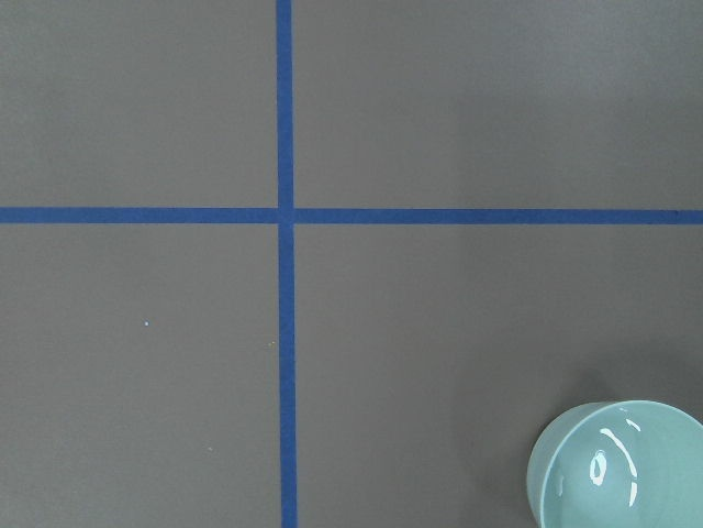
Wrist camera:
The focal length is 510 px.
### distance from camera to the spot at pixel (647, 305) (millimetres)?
Roughly 348 millimetres.

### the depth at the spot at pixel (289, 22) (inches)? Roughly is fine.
Roughly 13 inches.

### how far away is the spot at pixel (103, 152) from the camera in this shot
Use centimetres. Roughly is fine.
Roughly 32 centimetres.

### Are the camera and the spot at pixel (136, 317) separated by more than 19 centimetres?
Yes.

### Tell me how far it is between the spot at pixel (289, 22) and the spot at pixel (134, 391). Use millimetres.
Roughly 255 millimetres.

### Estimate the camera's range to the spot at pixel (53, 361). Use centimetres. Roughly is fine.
Roughly 31 centimetres.

